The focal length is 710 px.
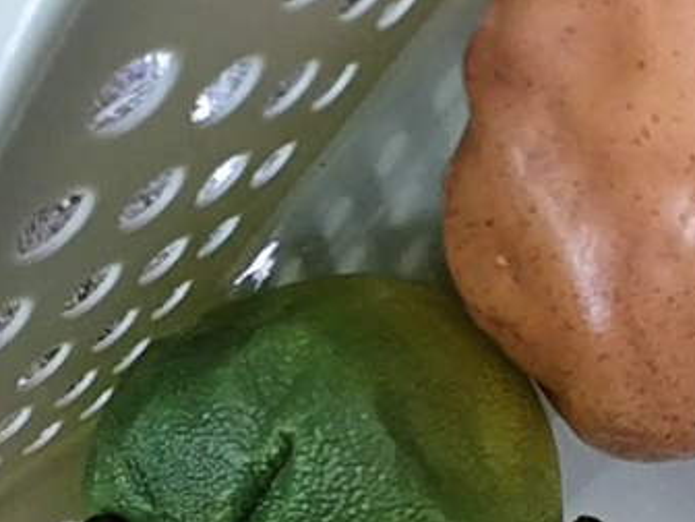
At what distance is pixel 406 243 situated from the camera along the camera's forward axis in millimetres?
122

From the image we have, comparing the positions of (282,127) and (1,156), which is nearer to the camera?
(1,156)

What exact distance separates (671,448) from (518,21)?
5.0cm

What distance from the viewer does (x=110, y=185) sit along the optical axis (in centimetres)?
6.1

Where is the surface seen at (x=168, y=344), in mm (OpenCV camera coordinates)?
(-25, 12, 98)

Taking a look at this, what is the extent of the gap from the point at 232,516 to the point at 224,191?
40 mm

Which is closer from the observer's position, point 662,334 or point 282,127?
point 662,334

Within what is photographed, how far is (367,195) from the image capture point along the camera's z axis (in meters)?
0.12

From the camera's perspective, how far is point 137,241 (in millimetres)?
75

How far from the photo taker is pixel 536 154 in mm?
67

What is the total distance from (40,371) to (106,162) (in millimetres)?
37

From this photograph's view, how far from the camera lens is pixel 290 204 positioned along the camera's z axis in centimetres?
12.3

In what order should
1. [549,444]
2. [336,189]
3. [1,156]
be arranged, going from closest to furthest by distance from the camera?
[1,156] < [549,444] < [336,189]

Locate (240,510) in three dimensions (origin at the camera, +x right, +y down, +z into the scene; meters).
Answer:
(-0.013, 0.030, 0.082)

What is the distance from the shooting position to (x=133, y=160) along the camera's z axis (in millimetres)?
61

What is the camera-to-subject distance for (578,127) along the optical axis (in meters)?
0.06

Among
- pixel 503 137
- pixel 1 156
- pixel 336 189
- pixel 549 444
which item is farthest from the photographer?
pixel 336 189

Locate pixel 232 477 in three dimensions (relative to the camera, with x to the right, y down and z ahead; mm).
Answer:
(-14, 26, 83)

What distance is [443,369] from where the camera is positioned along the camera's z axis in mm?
89

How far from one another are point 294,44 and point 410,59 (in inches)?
1.73

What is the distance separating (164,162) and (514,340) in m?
0.04

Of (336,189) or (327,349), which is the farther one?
(336,189)

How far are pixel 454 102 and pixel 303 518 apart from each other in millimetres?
69
